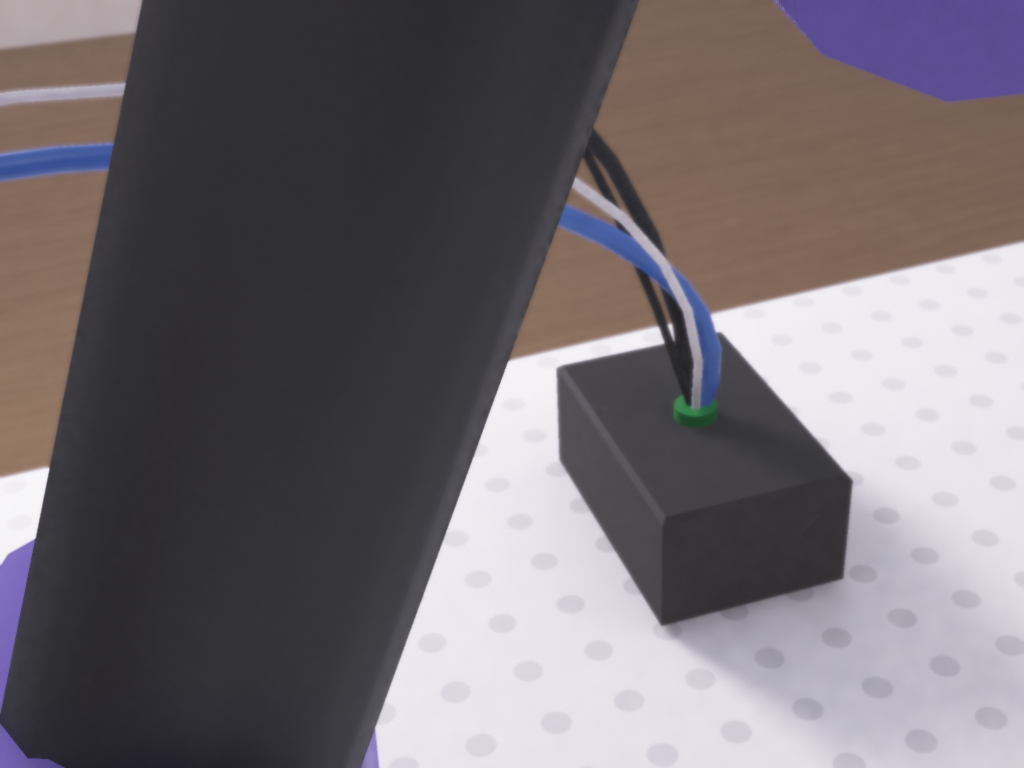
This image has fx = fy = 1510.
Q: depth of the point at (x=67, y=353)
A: 194.1 centimeters
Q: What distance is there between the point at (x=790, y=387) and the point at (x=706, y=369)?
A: 11.9 centimeters
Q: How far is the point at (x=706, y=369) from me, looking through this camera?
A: 54.4 centimeters
